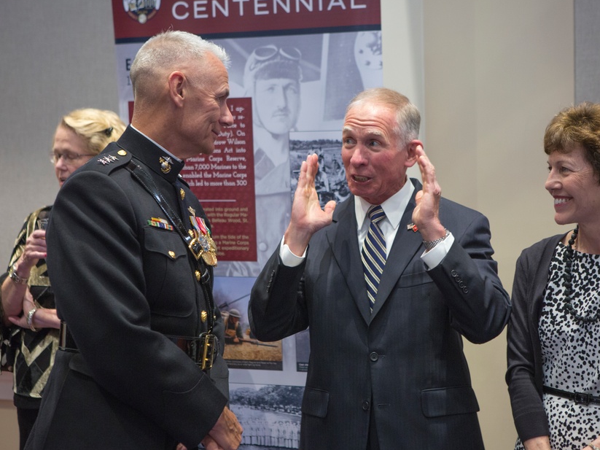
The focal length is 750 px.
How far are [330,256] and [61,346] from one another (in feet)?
3.03

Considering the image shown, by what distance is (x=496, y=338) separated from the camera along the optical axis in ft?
12.0

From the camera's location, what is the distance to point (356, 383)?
94.5 inches

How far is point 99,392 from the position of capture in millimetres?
2000

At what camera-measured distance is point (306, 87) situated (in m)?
3.53

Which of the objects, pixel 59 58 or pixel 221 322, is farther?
pixel 59 58

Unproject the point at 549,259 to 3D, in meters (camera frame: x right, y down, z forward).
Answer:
(0.87, 0.12, 2.59)

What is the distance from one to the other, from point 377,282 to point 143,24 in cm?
204

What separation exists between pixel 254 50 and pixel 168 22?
481 mm

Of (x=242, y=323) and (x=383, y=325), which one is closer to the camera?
(x=383, y=325)

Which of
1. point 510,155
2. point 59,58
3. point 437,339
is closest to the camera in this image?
point 437,339

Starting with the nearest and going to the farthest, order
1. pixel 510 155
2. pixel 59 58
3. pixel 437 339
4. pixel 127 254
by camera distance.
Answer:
pixel 127 254 < pixel 437 339 < pixel 510 155 < pixel 59 58

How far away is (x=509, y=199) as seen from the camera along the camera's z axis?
360 centimetres

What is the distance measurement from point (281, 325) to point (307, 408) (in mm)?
284

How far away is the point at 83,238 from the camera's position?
1932 millimetres

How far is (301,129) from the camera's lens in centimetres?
356

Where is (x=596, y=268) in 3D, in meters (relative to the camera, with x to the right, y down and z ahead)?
(0.99, 0.15, 2.48)

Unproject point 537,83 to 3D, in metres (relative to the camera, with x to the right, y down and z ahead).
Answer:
(1.12, -0.67, 3.51)

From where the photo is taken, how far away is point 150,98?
2.16m

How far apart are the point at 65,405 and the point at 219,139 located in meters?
1.93

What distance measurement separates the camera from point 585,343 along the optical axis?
2421 millimetres

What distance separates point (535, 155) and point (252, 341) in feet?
5.36

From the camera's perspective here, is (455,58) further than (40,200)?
No
